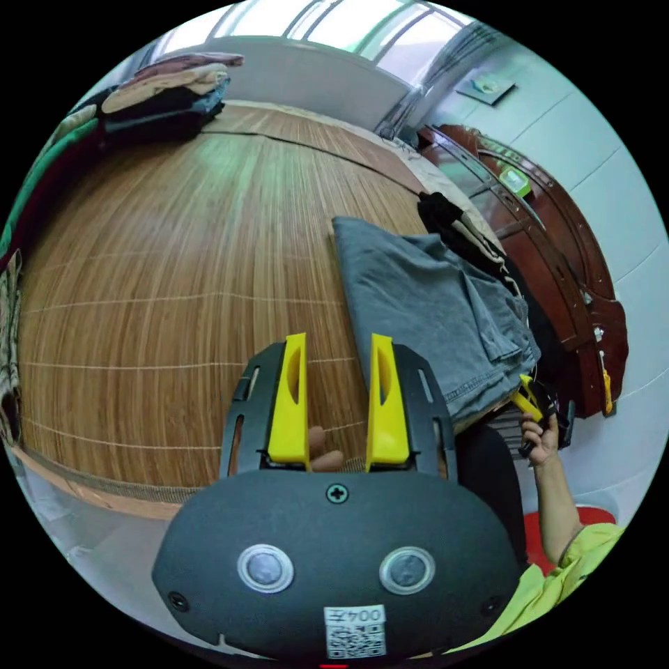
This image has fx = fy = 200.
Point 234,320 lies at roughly 14.7 cm from the camera.
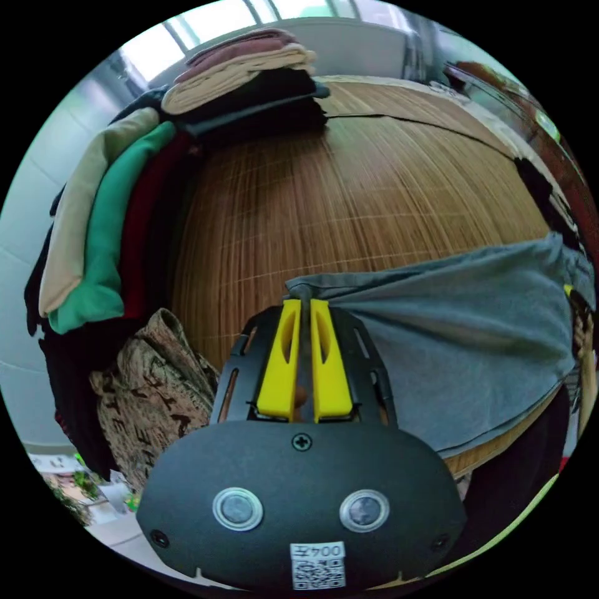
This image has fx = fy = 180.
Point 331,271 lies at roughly 19.4 cm from the camera.
